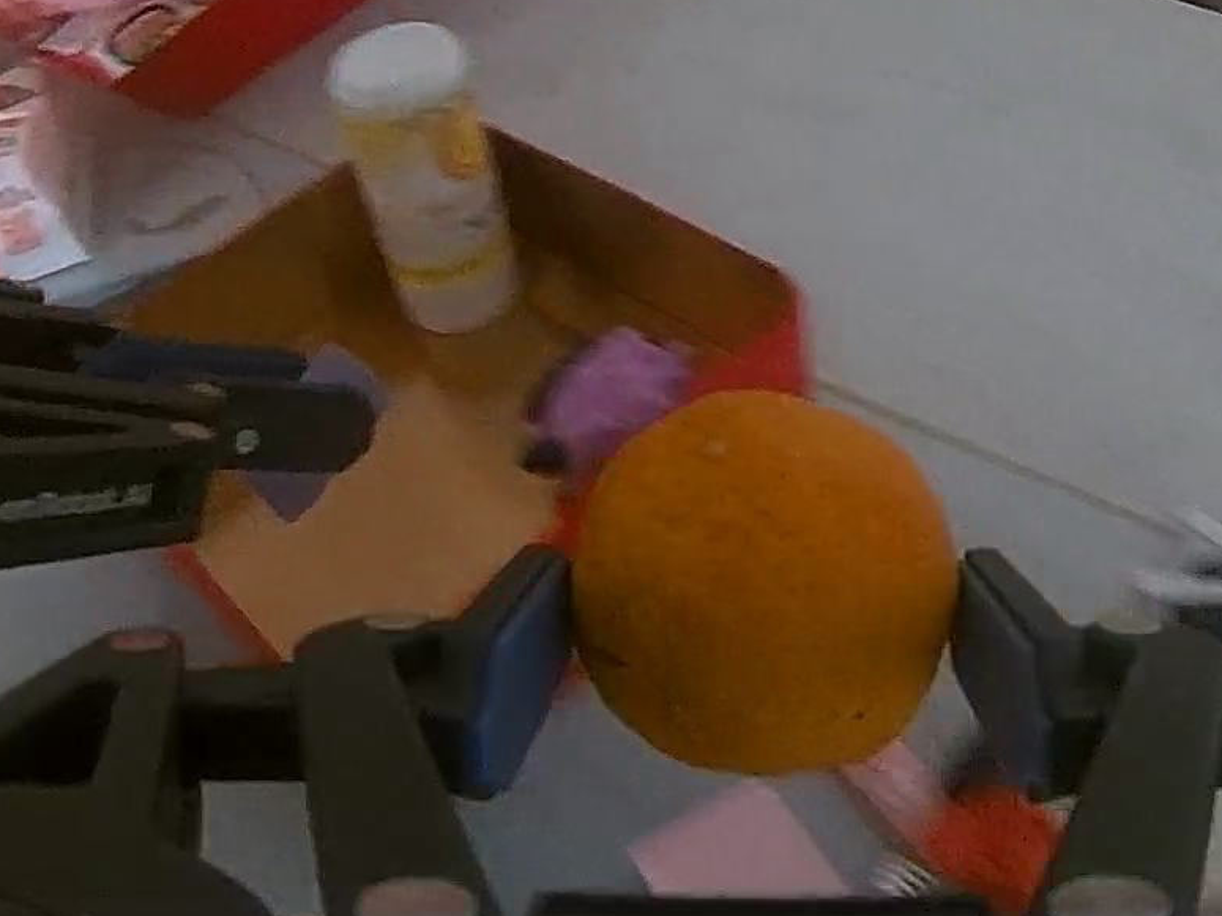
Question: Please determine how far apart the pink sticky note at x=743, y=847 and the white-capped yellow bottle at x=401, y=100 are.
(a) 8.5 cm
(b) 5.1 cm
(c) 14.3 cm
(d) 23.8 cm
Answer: d

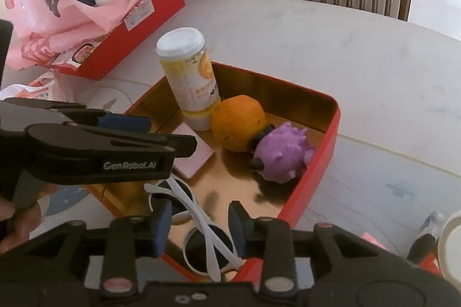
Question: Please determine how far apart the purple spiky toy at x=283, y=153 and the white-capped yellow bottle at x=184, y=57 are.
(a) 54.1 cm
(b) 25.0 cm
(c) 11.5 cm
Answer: c

